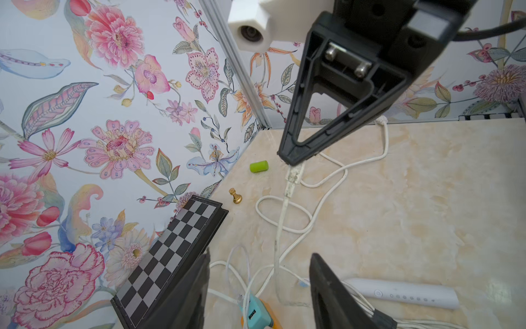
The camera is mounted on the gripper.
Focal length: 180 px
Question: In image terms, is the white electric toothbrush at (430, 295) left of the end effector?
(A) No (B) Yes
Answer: (A)

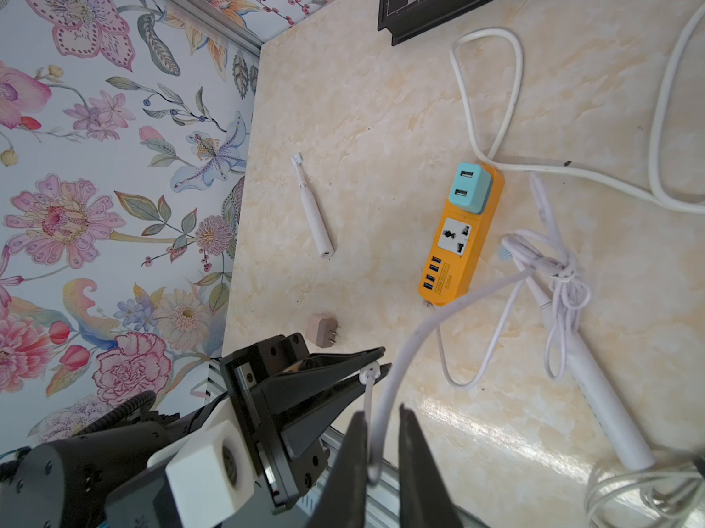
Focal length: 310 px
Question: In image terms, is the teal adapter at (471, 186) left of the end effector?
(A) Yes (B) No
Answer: (B)

